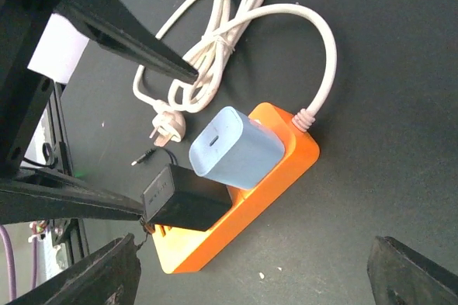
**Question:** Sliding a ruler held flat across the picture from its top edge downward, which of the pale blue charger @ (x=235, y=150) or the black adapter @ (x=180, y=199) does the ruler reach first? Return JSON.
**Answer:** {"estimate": "the pale blue charger"}

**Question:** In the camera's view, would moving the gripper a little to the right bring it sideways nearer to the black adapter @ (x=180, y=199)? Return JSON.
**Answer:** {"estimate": "no"}

